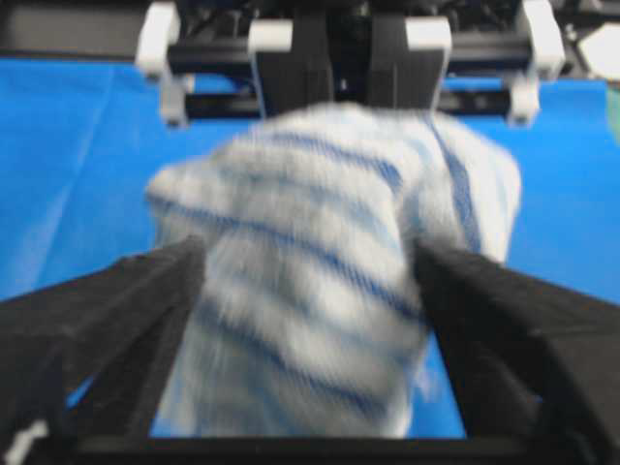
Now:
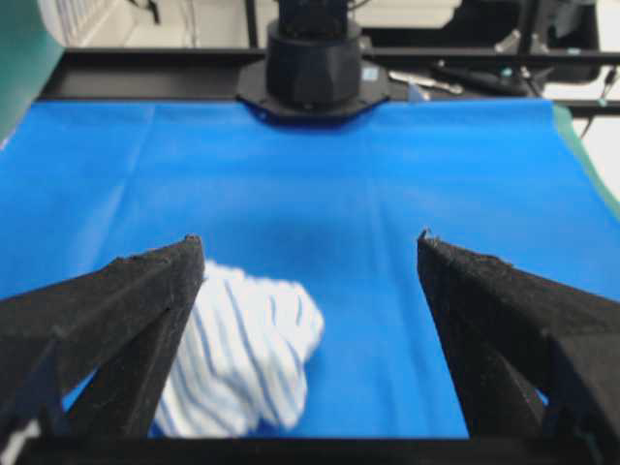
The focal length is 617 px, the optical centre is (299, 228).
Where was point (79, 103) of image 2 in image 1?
[23, 58]
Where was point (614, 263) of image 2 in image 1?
out of view
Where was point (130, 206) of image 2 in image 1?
[75, 222]
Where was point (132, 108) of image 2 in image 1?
[87, 68]
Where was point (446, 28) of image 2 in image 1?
out of view
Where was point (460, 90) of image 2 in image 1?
hidden
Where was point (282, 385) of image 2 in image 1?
out of view
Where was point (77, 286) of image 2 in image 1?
on the gripper
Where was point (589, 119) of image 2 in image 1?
out of view
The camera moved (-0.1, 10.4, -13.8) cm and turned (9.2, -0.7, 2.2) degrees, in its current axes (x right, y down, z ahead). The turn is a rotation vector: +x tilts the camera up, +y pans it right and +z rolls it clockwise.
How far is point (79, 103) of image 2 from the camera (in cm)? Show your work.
Match in image 1: (23, 58)
Lens distortion: small
Corrected for the turn = (23, 58) rotated by (-9.2, 0.7, -2.2) degrees = (36, 172)
Shift in y = 172 − 103 = 69 px
Pixels from centre = 172 − 228 = -56 px
Depth = (focal length × move down − pixels from centre × move ahead) ÷ shift = (617 × 10.4 − (-56) × (-13.8)) ÷ 69 = (6416.8 − 772.8) ÷ 69 = 5644 ÷ 69 = 81.8 cm
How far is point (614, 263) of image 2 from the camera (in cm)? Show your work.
Match in image 1: out of view, so can't triangulate
Estimated depth ≈ 55.2 cm
